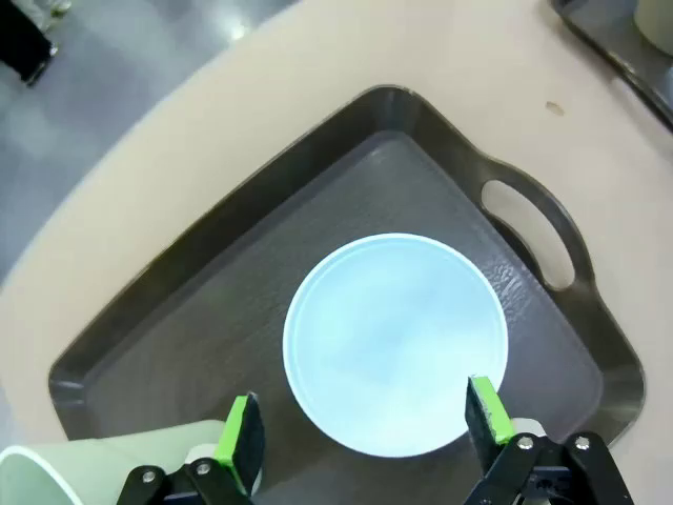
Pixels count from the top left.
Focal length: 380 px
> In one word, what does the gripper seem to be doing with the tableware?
Tidying
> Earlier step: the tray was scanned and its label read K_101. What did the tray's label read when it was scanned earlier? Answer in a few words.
It read K_101
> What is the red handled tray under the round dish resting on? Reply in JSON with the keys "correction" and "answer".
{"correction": "The tray is dark grey or black, not red.", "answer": "a beige tabletop"}
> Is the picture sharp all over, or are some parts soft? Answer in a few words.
Somewhat soft, with slight blur
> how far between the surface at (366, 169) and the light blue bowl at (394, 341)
129 mm.
